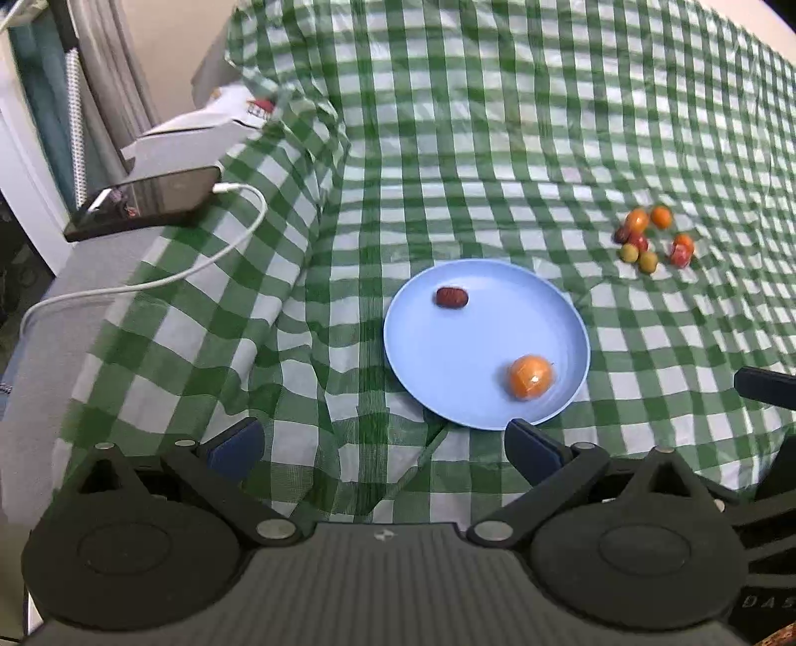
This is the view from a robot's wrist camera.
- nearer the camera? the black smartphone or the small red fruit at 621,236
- Of the black smartphone and the small red fruit at 621,236, the one in front from the camera's view is the black smartphone.
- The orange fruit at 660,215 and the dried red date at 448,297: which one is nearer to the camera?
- Looking at the orange fruit at 660,215 and the dried red date at 448,297, what sits nearer the lens is the dried red date.
